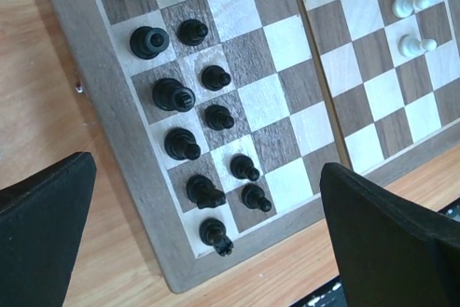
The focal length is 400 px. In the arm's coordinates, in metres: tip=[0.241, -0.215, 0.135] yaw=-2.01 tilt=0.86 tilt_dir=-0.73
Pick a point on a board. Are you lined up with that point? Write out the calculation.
Board: pixel (300, 47)
Going straight down, the gripper lands at: (156, 137)
Error right in the picture ≈ 0.095 m
Error up in the picture ≈ 0.058 m
Picture right, in the arm's axes = (cos(yaw), sin(yaw)) = (cos(-2.01), sin(-2.01)) = (-0.425, -0.905)
Picture up, in the arm's axes = (-sin(yaw), cos(yaw)) = (0.905, -0.425)
Move = error right · picture right + error up · picture up = 0.095 · (-0.425, -0.905) + 0.058 · (0.905, -0.425) = (0.012, -0.111) m
Goal = tip + move = (0.241, -0.215) + (0.012, -0.111) = (0.253, -0.326) m
Distance to move = √(0.012² + (-0.111)²) = 0.112 m
Lined up (within 0.02 m)? 0.112 ≥ 0.02, so no
